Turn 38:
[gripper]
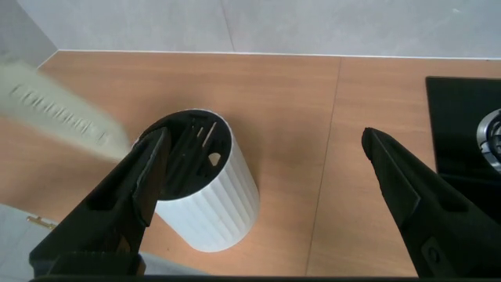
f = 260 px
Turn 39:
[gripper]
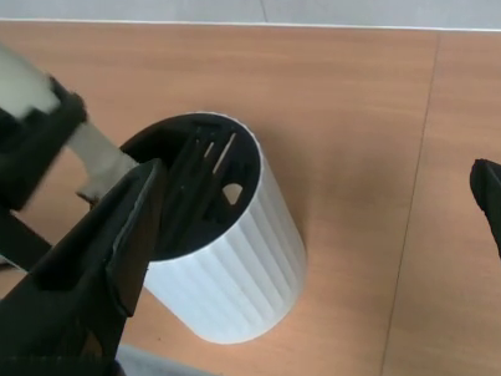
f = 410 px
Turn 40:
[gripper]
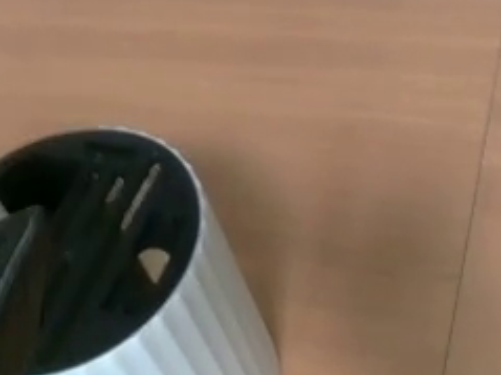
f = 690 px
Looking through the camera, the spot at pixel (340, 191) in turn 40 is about 22.9 inches away.
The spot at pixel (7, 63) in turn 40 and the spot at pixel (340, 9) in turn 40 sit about 15.7 inches from each other.
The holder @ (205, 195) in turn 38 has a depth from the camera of 12.4 inches.
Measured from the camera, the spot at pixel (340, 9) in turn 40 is 29.1 inches away.
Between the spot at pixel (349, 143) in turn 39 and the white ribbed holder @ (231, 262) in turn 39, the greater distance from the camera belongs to the spot at pixel (349, 143) in turn 39.
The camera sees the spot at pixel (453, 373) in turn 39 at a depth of 14.6 inches.
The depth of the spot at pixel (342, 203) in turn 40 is 22.5 inches.
